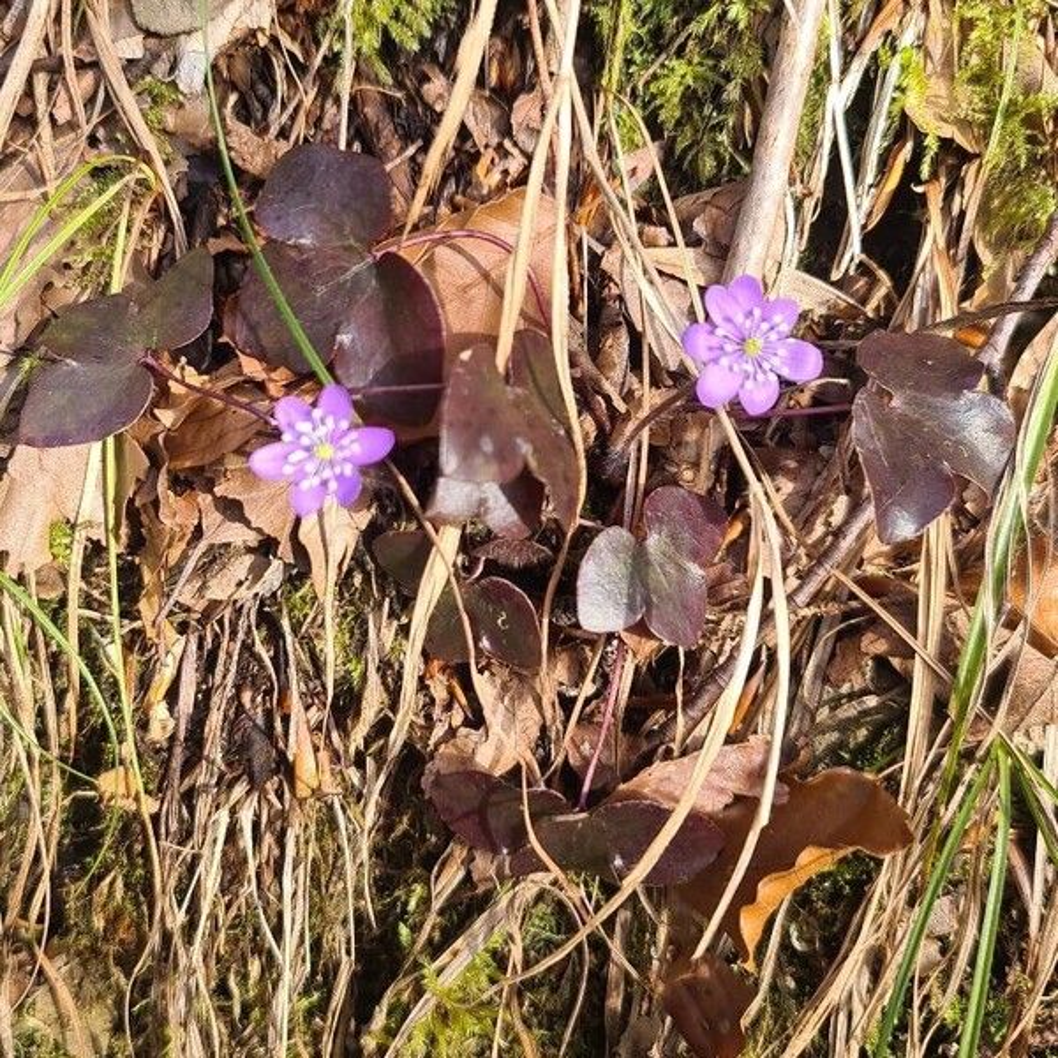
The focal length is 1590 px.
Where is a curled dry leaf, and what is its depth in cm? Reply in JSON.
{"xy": [796, 847], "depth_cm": 31.5}
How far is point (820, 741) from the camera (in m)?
0.337
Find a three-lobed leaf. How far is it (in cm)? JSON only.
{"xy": [924, 429], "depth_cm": 30.6}
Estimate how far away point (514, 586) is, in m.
0.316
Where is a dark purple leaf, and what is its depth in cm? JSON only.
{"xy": [623, 841], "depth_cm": 31.5}
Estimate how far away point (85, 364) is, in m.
0.315
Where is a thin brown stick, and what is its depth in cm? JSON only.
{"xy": [769, 626], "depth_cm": 32.4}
